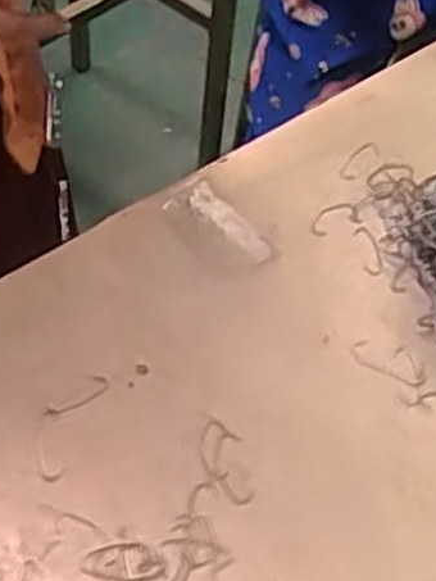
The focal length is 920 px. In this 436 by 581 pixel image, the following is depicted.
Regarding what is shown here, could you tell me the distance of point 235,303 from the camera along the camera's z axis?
0.587 metres

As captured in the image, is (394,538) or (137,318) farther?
(137,318)

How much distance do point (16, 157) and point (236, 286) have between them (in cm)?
20.5

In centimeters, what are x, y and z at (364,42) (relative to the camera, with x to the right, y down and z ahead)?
(17.8, -29.8, 110.1)

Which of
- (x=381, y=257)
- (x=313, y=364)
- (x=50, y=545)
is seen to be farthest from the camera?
(x=381, y=257)

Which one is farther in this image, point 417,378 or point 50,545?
point 417,378

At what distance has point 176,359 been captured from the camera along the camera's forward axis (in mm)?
561

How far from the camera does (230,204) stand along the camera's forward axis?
25.14 inches

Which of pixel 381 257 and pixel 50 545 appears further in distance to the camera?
pixel 381 257

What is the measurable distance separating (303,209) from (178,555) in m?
0.256

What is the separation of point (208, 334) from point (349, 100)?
25.2 cm

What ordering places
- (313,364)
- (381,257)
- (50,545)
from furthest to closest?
(381,257)
(313,364)
(50,545)

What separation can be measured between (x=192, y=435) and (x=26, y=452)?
92 millimetres

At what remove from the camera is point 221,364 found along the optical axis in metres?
0.560

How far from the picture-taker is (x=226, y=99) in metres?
1.841

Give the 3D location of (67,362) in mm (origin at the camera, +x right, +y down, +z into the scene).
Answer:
(-89, 42, 550)

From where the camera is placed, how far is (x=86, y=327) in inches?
22.32

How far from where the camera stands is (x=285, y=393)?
55.3 centimetres

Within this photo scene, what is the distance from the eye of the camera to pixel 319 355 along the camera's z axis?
0.571m

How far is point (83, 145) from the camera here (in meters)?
1.973

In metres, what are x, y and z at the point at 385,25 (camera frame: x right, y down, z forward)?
(0.202, -0.317, 1.091)

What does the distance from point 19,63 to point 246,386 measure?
0.287 m

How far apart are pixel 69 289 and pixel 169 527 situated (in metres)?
0.163
